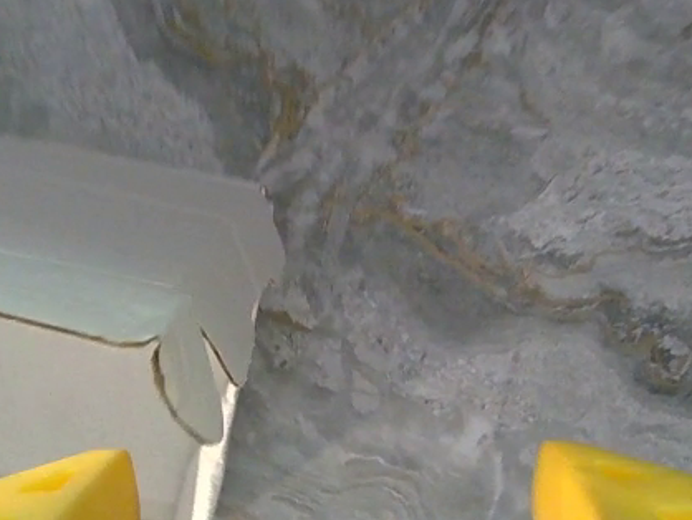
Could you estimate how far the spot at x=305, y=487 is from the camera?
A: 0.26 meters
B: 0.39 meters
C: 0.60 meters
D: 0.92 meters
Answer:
A
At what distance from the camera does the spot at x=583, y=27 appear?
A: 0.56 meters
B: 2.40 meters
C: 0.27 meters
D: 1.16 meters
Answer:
C
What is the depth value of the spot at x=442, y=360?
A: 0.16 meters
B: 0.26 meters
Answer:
B
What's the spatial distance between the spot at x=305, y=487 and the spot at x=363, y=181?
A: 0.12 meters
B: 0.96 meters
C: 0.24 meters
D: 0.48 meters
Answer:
A
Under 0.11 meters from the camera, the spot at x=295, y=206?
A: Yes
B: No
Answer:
B
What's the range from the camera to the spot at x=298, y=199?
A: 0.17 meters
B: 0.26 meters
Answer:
B
